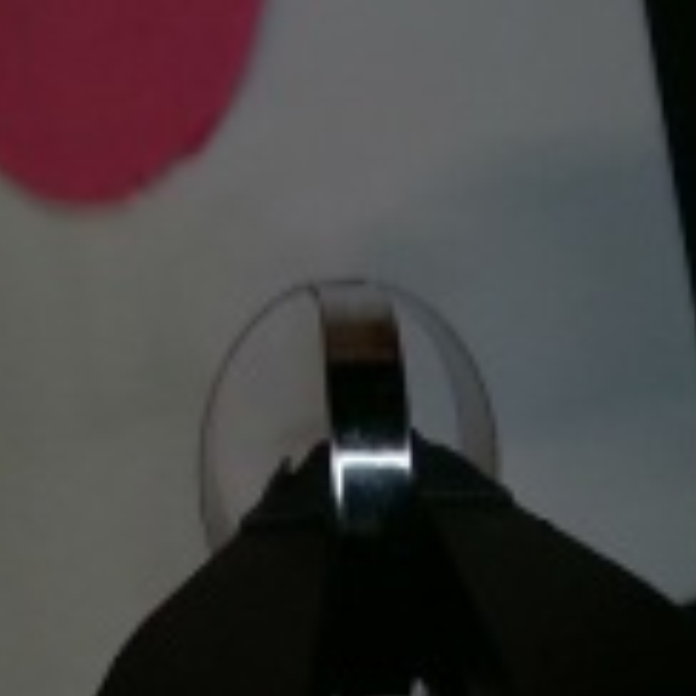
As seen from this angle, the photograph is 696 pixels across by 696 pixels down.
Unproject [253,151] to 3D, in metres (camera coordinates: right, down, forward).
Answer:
(-0.024, -0.037, 0.223)

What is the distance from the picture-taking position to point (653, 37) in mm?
231

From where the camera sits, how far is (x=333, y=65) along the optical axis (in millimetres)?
222

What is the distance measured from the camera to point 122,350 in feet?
0.739

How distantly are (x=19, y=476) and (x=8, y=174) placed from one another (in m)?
0.058

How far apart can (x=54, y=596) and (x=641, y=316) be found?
16.3cm

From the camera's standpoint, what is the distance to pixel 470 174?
228mm

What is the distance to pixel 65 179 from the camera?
0.220 m

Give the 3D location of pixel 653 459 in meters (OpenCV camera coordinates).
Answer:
(0.081, 0.022, 0.240)

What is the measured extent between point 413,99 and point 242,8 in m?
0.045

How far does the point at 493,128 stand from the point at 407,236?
30mm

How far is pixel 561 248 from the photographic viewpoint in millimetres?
232

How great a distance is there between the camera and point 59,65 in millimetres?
217

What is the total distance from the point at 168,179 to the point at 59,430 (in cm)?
5.6

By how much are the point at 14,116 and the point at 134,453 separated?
0.069 meters

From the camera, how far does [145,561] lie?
23.1 cm

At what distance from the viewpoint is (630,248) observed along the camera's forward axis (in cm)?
23.4

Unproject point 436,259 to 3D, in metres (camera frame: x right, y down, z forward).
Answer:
(0.022, -0.017, 0.229)
